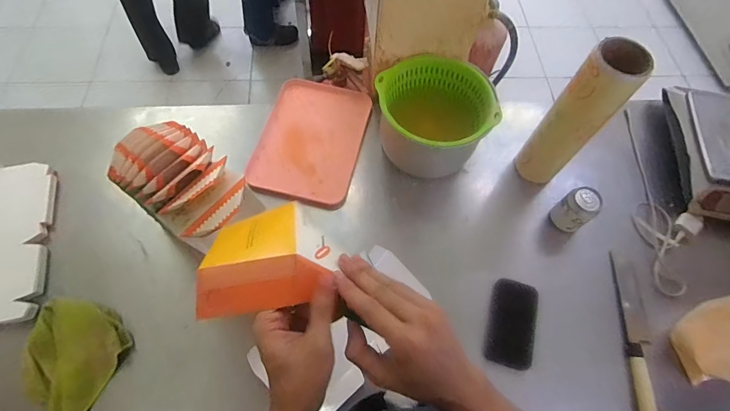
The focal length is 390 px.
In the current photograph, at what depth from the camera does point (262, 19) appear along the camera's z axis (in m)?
2.112

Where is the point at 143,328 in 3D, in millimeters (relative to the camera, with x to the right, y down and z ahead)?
(-391, 218, 686)

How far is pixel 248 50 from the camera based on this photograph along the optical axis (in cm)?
221.7

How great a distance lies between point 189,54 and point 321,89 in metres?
1.603

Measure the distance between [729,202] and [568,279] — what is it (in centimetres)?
37.4

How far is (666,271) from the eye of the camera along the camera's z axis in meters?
0.788

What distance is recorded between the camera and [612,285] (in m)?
0.771

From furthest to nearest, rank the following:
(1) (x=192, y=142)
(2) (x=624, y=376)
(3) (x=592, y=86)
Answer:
(2) (x=624, y=376), (3) (x=592, y=86), (1) (x=192, y=142)

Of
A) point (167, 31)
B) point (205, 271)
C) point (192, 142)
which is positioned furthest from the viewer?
point (167, 31)

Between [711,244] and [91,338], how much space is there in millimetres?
1235

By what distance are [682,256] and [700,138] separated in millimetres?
263

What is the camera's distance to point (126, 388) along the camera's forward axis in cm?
63.8

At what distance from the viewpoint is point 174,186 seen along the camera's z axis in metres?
0.456

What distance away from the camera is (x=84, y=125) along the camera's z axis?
875 millimetres

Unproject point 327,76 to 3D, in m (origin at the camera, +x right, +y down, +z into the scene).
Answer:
(-0.094, -0.322, 0.970)

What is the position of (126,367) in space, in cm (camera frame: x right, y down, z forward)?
(-40.2, 27.4, 65.4)

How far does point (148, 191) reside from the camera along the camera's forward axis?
456 mm

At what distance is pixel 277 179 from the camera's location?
82.8cm

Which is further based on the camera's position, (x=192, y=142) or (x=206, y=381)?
(x=206, y=381)

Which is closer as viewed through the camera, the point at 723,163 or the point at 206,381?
the point at 206,381

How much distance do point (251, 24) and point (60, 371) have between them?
1.969 metres

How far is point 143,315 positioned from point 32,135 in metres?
0.499
